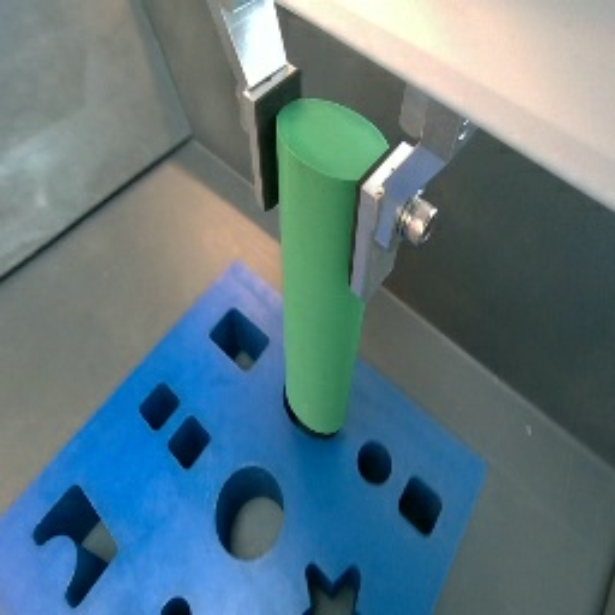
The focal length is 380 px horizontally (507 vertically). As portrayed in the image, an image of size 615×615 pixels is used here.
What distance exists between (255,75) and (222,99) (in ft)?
1.106

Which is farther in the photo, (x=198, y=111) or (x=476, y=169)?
(x=198, y=111)

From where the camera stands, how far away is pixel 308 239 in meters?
0.136

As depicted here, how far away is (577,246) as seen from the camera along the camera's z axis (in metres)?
0.247

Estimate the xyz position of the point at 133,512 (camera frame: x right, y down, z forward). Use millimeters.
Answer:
(-104, 96, 231)

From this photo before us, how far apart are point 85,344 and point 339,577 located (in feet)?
0.915

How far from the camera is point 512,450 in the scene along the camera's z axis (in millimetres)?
293

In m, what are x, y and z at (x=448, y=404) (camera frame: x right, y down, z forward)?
(0.123, 0.061, 0.312)

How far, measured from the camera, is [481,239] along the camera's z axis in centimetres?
28.9

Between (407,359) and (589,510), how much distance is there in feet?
0.500

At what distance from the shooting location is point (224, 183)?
1.508ft

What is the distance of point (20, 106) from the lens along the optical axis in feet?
1.345

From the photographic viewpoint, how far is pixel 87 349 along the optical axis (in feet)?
1.146

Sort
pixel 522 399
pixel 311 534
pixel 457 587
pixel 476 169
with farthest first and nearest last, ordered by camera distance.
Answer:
1. pixel 522 399
2. pixel 476 169
3. pixel 457 587
4. pixel 311 534

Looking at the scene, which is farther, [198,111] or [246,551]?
[198,111]

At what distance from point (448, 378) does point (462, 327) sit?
36 mm

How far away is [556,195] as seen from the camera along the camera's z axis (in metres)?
0.246

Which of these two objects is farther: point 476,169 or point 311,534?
point 476,169

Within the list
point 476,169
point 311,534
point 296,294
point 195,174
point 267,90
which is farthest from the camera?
point 195,174

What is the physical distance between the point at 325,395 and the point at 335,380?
0.034 ft

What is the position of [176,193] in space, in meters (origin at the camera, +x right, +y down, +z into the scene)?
(-0.150, -0.103, 0.452)

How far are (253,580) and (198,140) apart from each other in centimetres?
42.2

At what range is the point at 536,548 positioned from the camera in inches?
10.22
